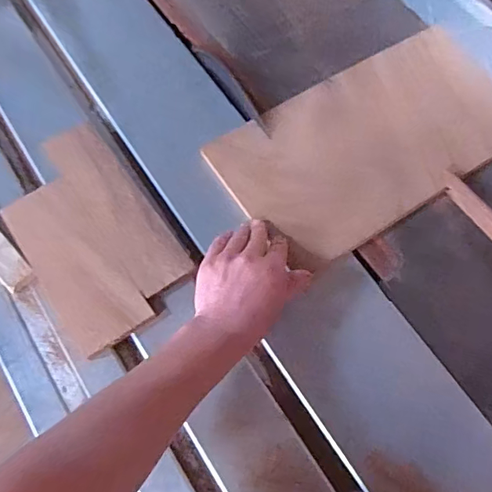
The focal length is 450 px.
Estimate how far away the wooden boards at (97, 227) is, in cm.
51.7
